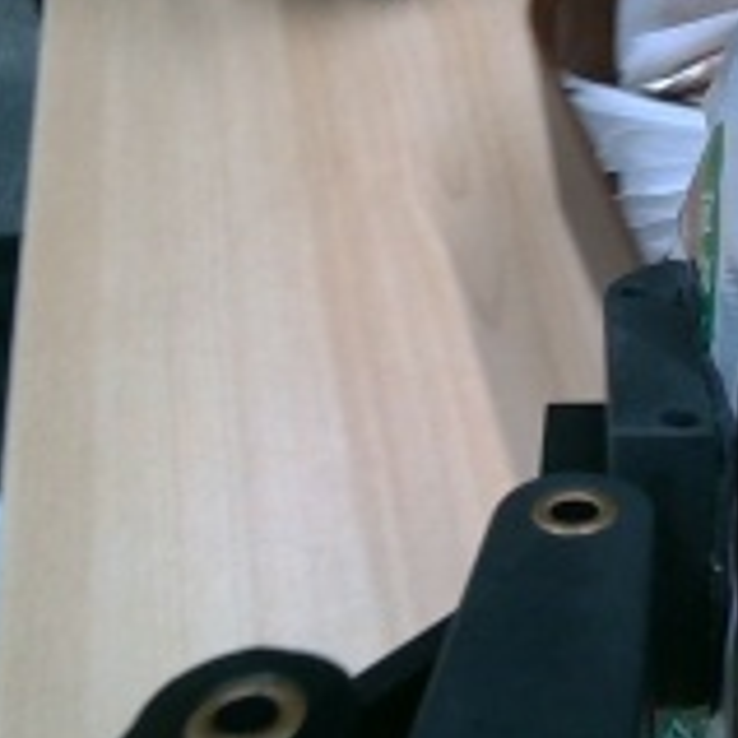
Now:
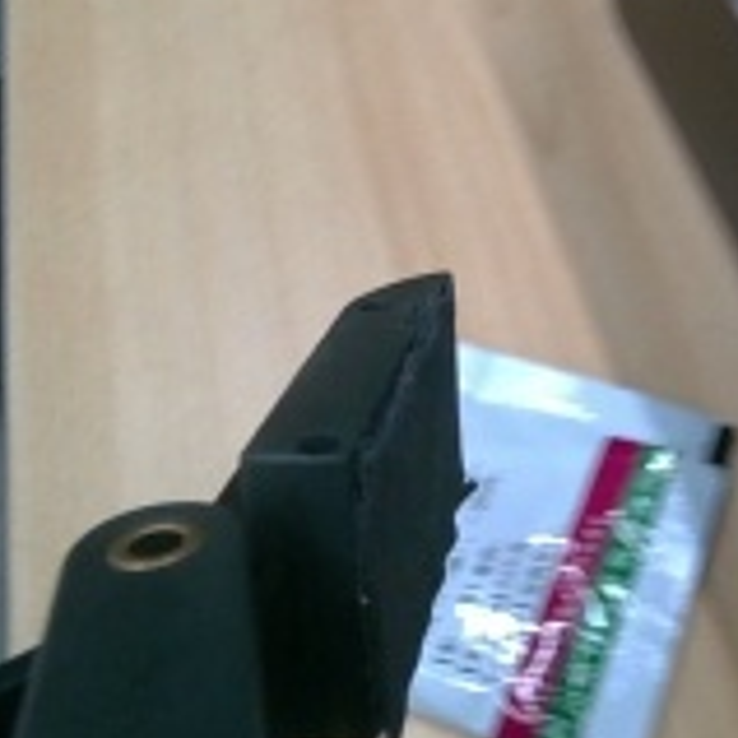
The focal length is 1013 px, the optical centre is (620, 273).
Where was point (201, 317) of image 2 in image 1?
[174, 474]
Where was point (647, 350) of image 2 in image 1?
hidden
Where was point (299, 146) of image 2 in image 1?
[272, 316]
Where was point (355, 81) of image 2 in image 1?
[326, 256]
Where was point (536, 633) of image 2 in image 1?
out of view
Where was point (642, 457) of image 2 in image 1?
hidden
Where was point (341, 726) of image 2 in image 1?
on the gripper
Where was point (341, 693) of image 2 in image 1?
on the gripper
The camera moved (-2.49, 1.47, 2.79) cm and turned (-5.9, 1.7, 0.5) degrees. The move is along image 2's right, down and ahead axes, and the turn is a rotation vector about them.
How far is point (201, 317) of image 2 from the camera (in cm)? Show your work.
Same point in image 1: (174, 474)
Lens distortion: small
Without the rotation = (174, 474) rotated by (5.9, -1.7, -0.5) degrees = (146, 373)
Disparity in y = 373 - 317 = 56 px
Pixels from centre = 373 - 273 = 100 px
Depth = (focal length * move down - pixels from centre * move ahead) / disparity = (1013 * 1.47 - 100 * 2.79) / 56 = (1489.11 - 279) / 56 = 1210.11 / 56 = 21.6 cm
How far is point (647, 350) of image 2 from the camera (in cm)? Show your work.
Same point in image 1: hidden, so can't triangulate
Estimated depth ≈ 20.5 cm
